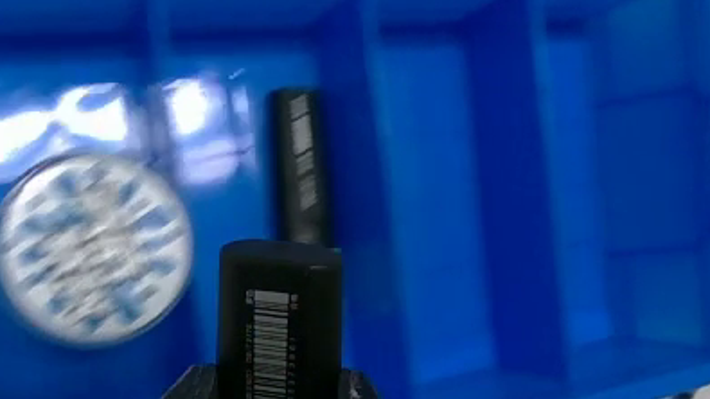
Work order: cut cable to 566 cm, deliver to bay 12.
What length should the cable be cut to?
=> The cable should be cut to 566 cm.
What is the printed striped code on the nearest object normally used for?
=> It is scanned to identify a product.
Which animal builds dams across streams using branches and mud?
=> The beaver
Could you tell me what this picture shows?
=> A black object with a barcode is held in front of a blue divided tray, which has a round white-and-blue patterned item and another black object in view.
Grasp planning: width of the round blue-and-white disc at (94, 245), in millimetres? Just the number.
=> 64
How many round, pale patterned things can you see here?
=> There is one round, pale patterned thing.
